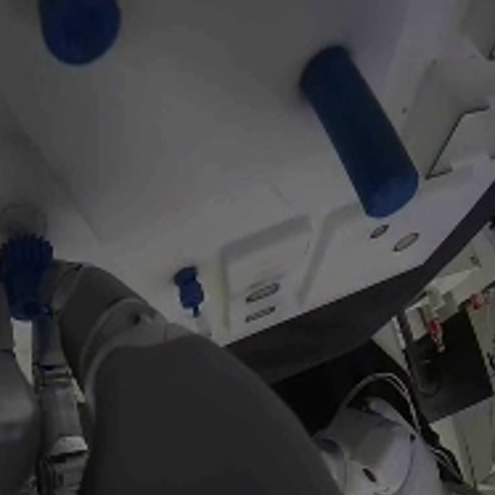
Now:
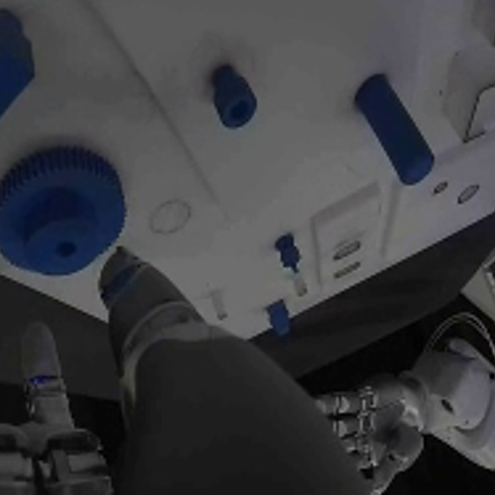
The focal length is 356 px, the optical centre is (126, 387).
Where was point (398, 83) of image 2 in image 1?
[369, 72]
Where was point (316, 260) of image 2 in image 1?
[224, 301]
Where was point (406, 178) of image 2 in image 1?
[371, 207]
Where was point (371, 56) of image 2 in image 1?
[335, 26]
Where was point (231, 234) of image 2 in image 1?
[112, 260]
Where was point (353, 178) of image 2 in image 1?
[278, 205]
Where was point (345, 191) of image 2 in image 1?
[266, 221]
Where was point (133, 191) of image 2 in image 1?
out of view
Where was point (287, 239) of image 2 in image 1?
[188, 273]
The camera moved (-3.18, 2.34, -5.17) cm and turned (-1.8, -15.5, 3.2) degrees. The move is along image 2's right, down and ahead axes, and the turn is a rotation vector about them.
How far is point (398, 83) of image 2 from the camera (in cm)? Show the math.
Match in image 1: (369, 72)
Lens distortion: too large to triangulate
Depth ≈ 10.5 cm
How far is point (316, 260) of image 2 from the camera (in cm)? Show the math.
Match in image 1: (224, 301)
Lens distortion: too large to triangulate
Depth ≈ 26.3 cm
